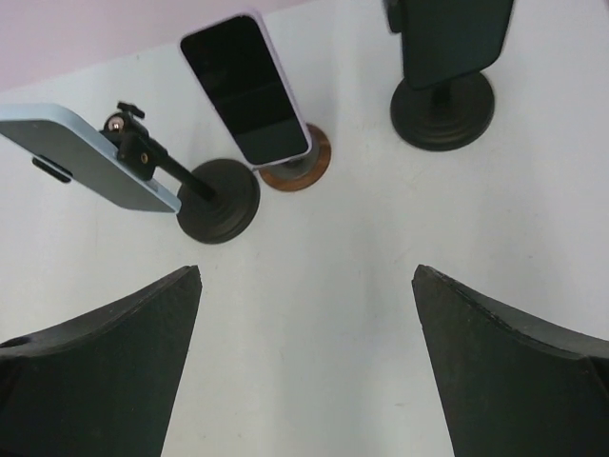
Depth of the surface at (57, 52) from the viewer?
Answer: Around 0.608m.
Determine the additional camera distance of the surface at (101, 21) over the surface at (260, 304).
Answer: Around 0.145m.
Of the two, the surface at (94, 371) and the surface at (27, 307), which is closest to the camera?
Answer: The surface at (94, 371).
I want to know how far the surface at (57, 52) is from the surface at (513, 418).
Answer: Around 0.777m.
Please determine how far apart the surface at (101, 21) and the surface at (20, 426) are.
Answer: Around 0.661m.
